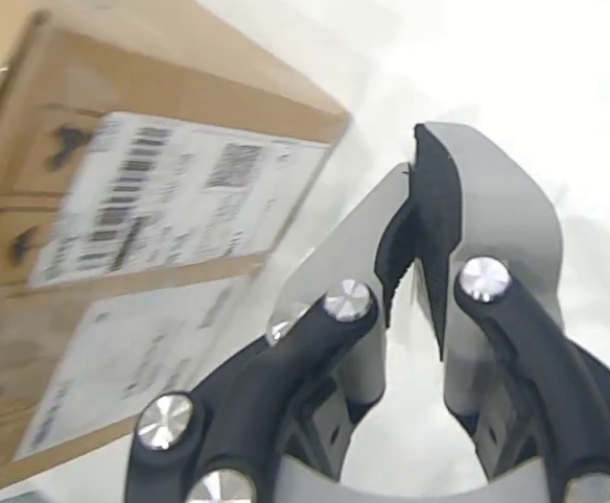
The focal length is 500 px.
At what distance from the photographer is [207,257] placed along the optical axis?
270mm

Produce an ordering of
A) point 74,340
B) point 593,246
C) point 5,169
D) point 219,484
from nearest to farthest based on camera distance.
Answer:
point 219,484, point 5,169, point 593,246, point 74,340

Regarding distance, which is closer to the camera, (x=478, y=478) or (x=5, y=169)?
(x=5, y=169)

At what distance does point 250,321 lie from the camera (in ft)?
1.06

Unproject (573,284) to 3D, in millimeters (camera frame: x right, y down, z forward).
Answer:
(117, 17, 210)

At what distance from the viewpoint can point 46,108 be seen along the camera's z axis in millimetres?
161

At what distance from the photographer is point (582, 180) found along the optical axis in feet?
0.67

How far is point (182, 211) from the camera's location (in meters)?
0.23

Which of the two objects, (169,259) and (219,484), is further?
(169,259)

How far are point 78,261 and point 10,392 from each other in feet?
0.22

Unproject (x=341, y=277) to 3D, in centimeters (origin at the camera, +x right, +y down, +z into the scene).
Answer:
(0.6, 0.5, 9.8)

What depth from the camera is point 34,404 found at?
253mm

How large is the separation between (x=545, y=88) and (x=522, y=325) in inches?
6.92

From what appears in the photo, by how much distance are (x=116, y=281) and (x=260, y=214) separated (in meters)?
0.07

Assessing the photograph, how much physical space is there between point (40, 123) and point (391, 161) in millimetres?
155

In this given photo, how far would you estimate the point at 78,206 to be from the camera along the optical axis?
7.69 inches

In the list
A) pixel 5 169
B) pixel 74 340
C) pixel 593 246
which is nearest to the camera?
pixel 5 169

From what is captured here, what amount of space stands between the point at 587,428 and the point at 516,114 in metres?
0.19

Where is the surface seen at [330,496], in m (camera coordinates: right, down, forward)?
(0.003, 0.030, 0.066)

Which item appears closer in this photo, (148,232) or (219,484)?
(219,484)

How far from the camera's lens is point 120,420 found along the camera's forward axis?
0.31m

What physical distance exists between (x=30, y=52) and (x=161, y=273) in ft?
0.41

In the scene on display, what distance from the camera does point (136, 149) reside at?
0.633 feet
